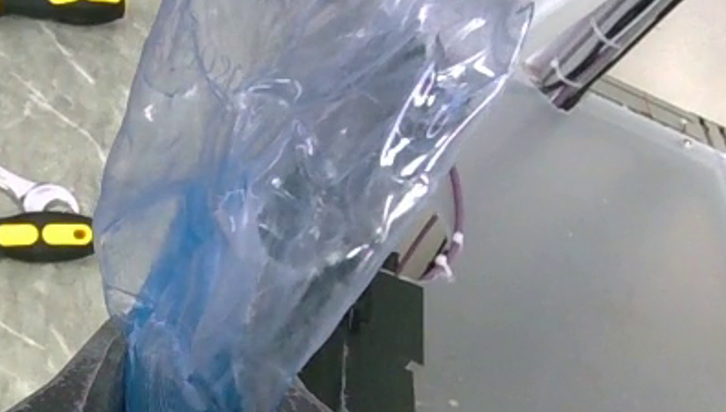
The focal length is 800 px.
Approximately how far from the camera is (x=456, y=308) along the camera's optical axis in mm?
600

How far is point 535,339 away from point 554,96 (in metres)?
0.317

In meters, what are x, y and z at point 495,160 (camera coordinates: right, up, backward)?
(0.114, 0.039, -0.741)

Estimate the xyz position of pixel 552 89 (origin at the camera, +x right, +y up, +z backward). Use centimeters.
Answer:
(18.6, 11.7, -85.2)

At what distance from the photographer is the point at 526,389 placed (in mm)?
586

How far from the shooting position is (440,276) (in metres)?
0.609

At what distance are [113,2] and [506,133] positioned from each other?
0.384 meters

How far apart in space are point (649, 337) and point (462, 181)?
199 mm

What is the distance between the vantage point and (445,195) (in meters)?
0.665

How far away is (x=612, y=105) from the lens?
2.998 ft

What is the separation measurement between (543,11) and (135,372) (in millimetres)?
408

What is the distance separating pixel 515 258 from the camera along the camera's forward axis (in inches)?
26.35

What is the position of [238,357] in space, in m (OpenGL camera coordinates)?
(-0.018, -0.022, -0.113)

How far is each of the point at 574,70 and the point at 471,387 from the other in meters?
0.402

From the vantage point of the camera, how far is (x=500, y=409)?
56.2 centimetres

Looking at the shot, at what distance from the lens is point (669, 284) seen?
76.0 cm

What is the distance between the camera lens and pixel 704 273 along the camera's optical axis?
0.799 meters
